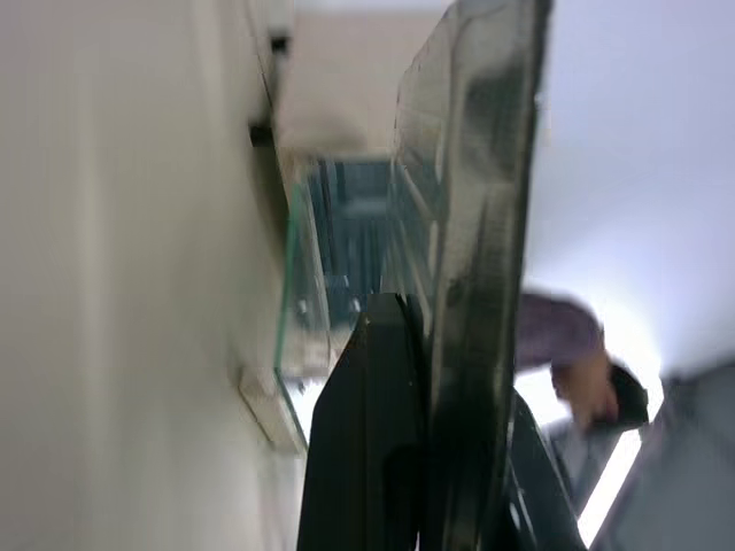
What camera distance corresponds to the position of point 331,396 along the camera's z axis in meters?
0.065

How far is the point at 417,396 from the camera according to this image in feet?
0.203

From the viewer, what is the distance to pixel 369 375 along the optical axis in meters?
0.065
